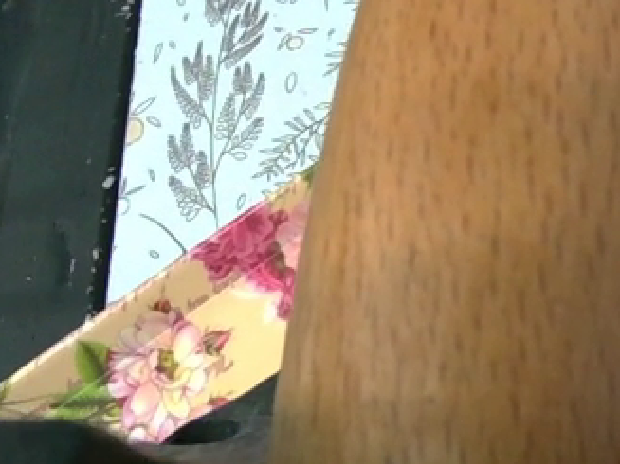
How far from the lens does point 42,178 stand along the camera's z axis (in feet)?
1.051

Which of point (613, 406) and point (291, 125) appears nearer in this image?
point (613, 406)

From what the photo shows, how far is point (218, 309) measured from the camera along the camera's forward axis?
0.278m

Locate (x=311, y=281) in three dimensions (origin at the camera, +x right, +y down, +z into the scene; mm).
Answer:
(0, 4, 63)

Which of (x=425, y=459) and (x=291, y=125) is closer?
(x=425, y=459)

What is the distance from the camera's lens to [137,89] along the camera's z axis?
322 mm

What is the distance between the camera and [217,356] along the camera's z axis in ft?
0.898

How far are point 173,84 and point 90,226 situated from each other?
5.9 centimetres

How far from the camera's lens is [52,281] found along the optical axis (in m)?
0.304

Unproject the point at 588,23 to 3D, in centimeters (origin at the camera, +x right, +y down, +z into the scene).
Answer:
(2.1, -1.6, 5.8)

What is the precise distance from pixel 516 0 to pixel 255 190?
0.771 feet

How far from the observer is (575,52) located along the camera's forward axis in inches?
2.24

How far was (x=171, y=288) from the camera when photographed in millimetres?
275

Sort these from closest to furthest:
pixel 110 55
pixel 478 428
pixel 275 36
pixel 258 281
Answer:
pixel 478 428
pixel 258 281
pixel 275 36
pixel 110 55

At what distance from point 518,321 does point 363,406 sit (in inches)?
0.46

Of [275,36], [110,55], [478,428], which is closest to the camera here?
[478,428]

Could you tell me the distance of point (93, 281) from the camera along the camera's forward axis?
299 millimetres

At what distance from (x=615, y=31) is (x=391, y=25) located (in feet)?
0.058

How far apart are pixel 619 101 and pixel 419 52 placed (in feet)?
0.050

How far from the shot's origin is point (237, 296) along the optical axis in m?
0.278

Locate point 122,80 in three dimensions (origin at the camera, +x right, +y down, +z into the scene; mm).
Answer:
(-68, -57, 326)

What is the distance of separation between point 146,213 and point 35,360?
0.059m

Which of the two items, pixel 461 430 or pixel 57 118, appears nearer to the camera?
pixel 461 430
